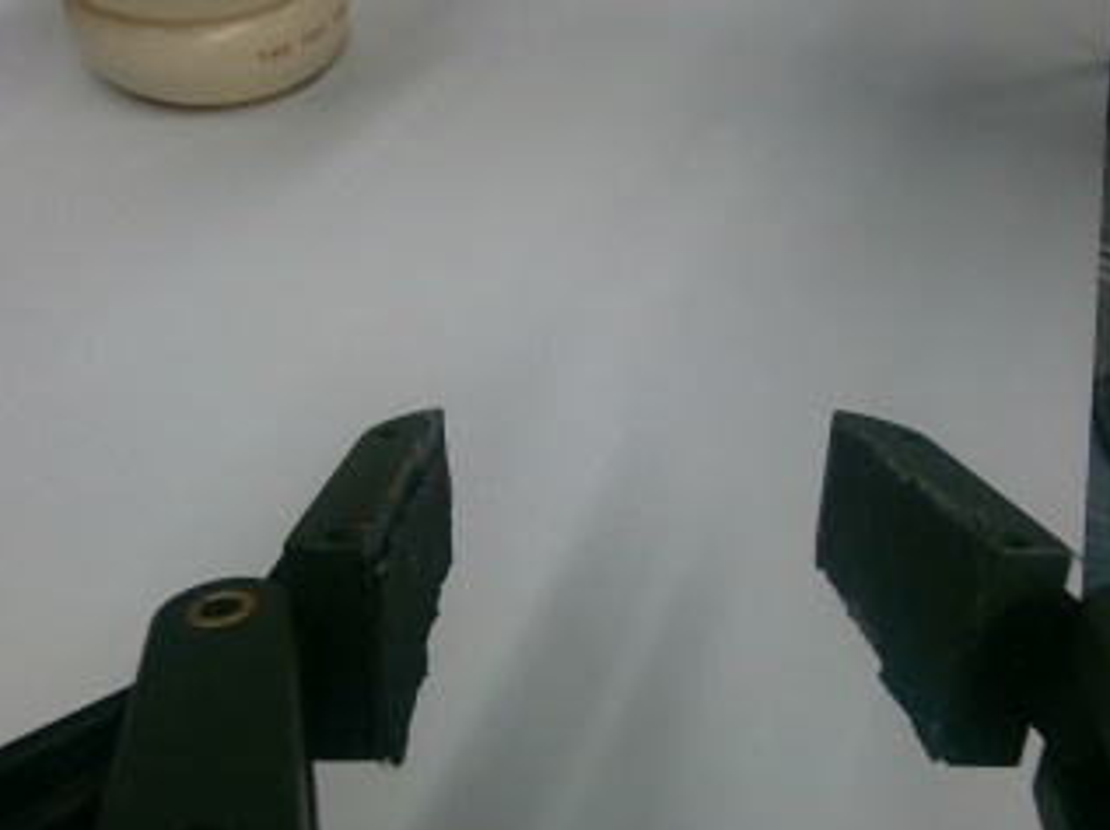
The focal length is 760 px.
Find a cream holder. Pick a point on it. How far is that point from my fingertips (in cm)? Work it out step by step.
Where the fingertips would meet: at (635, 471), depth ≈ 11.4 cm
Cream holder: at (180, 50), depth ≈ 26.4 cm
Ahead = object depth − fingertip depth = 26.4 − 11.4 = 15.0 cm
Right of the fingertips ≈ -14.6 cm
Down from the fingertips ≈ -13.7 cm
Distance = √(ahead² + right² + down²) = √(15.0² + (-14.6)² + (-13.7)²) = 25.0 cm
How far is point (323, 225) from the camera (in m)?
0.256
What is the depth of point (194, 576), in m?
0.185
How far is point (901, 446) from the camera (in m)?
0.089
